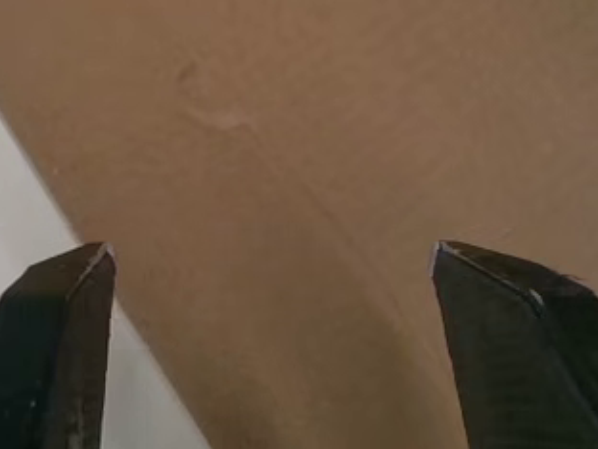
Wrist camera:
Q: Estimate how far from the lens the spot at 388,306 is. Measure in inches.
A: 5.0 in
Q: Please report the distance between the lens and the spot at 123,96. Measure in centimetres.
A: 14.4 cm
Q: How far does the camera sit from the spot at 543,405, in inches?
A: 2.9 in
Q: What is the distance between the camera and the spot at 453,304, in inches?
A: 3.8 in
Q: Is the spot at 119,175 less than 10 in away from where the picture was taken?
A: yes
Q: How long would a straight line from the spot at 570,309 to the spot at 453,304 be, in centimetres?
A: 2.2 cm
